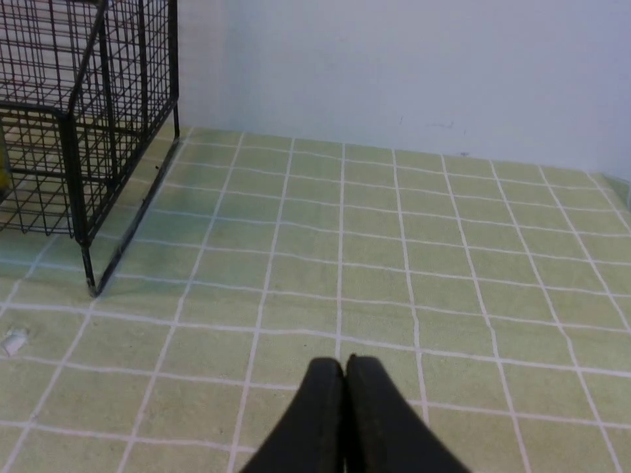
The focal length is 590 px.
[request] Estimate how far from the lens the point at x=37, y=225 is. Answer in cm.
[reply] 40.3
[request] Let me know the depth of the point at x=21, y=346. Answer in cm.
[reply] 31.6
[request] Please tell me the depth of the point at x=625, y=99 as seen from the camera. Answer in cm.
[reply] 53.4
[request] Which object has the greater depth, the point at x=425, y=201 or the point at x=452, y=414?
[reply] point at x=425, y=201
